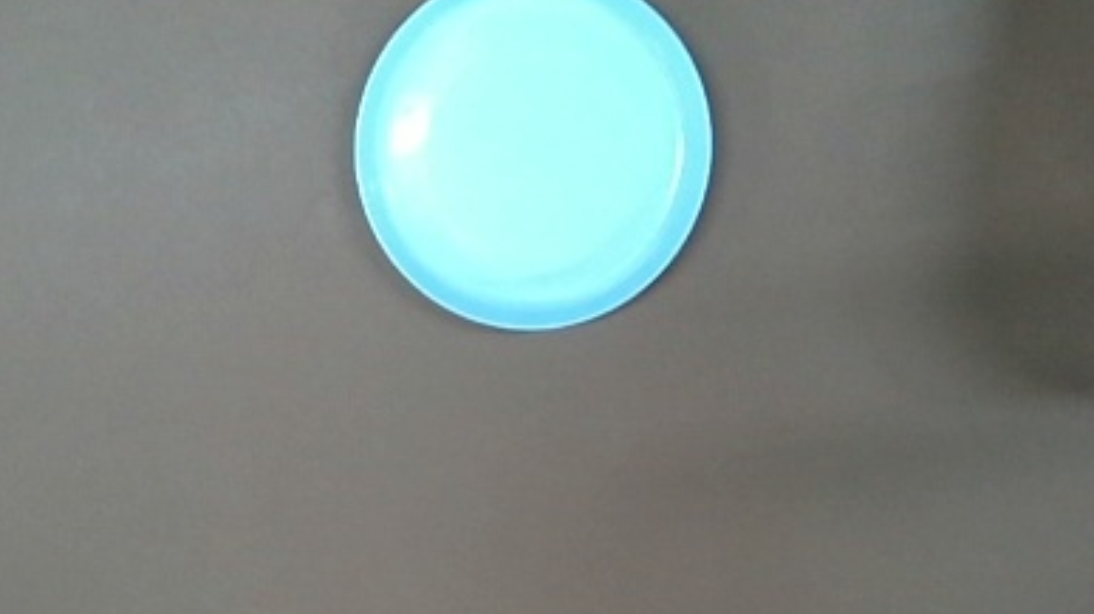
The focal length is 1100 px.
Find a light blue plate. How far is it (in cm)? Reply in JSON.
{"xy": [532, 128], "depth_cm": 57.9}
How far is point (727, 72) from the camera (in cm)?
57.1
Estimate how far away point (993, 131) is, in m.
0.57
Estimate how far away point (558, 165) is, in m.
0.58
